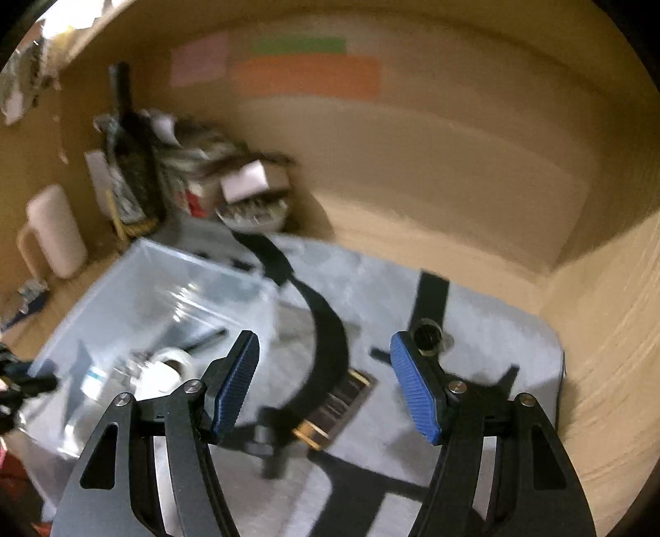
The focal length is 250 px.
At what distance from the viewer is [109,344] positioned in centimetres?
18.7

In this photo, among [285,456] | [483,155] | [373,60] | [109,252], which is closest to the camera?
[285,456]

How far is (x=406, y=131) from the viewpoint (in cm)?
26.6

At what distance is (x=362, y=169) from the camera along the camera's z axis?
12.66 inches

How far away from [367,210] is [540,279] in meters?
0.298

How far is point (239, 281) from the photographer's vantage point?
0.644 ft

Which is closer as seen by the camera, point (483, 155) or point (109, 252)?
point (483, 155)

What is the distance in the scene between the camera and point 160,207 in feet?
1.000

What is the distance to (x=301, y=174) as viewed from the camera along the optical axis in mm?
359

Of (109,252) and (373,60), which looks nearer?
(373,60)

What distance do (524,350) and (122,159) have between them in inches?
21.10

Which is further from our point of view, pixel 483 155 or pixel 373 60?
pixel 483 155

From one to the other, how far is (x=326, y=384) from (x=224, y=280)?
125mm

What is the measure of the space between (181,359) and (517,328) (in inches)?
13.94

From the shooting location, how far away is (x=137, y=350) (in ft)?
0.673

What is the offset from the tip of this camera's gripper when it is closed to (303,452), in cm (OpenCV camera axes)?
(-1.6, 10.1, 3.2)

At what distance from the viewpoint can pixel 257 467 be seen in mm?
147

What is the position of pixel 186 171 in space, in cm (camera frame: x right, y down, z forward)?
(-18.2, -13.7, 28.6)

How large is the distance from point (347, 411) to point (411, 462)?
2.82 inches

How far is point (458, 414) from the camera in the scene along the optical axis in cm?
6.1

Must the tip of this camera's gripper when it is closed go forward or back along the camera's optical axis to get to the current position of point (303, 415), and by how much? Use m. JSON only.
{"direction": "forward", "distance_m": 0.056}

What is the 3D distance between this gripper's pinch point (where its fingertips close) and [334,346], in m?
0.114

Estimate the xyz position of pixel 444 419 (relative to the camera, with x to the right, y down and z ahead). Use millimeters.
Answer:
(37, 44, 61)

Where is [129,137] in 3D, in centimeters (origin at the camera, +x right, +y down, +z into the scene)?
(-24.1, -17.0, 21.4)

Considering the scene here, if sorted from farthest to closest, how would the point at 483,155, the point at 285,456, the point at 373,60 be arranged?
the point at 483,155 → the point at 373,60 → the point at 285,456

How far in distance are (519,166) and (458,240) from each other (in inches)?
5.54

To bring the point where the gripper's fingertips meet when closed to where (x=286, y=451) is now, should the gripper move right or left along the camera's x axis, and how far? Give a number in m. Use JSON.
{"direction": "left", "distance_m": 0.029}
